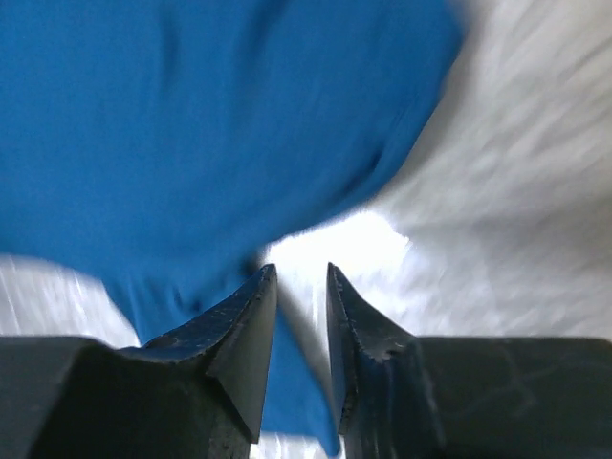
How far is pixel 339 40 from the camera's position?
0.165m

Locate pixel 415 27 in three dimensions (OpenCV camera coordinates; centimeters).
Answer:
(4.1, -8.0, 14.9)

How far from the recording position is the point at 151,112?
22.4cm

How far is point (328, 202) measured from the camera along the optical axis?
19.1 centimetres

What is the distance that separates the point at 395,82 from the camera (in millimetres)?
160

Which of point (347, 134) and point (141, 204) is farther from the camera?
point (141, 204)

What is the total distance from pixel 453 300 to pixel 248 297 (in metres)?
0.114

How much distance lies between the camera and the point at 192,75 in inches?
8.00

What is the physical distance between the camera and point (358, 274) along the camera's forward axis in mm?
199

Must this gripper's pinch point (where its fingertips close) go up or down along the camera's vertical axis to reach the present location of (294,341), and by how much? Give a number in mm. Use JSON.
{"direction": "down", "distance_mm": 52}

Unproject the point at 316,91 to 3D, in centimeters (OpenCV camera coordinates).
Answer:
(0.1, -6.4, 17.7)

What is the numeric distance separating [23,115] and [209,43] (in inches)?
7.48

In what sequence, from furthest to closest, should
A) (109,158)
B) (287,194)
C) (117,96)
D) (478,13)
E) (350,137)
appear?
(109,158) → (117,96) → (287,194) → (350,137) → (478,13)

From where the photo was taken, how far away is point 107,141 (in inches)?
9.79

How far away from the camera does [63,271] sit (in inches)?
13.00

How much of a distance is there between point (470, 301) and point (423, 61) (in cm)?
10.9

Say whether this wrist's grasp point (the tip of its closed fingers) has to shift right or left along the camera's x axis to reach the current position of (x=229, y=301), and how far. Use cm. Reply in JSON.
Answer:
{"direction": "left", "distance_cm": 1.8}

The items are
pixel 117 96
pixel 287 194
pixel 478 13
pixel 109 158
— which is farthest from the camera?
pixel 109 158

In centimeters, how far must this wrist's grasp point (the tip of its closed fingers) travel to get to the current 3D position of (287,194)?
6.2

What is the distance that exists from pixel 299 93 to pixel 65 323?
0.333 meters

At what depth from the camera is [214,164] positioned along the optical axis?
0.216 meters

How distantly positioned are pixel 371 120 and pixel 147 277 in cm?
19.6

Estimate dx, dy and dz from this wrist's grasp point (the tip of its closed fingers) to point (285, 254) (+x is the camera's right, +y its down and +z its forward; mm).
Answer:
(-11, -3, 67)

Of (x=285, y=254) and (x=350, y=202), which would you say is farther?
(x=285, y=254)

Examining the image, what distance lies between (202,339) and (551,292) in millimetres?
149

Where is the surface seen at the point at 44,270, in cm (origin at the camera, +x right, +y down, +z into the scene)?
(-25.1, 4.0, 34.6)
